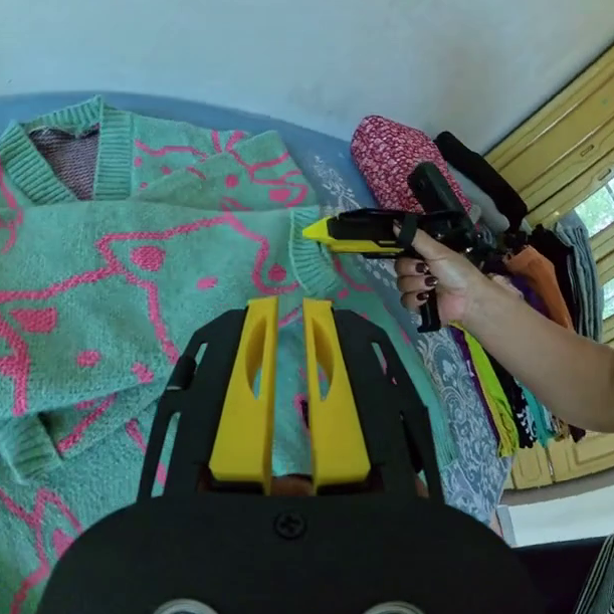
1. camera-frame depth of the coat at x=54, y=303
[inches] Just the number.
8
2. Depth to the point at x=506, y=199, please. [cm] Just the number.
96
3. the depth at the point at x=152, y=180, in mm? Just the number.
349
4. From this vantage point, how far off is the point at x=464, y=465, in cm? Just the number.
51
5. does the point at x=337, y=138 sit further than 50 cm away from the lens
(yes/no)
Yes.
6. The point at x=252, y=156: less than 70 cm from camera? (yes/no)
Yes.
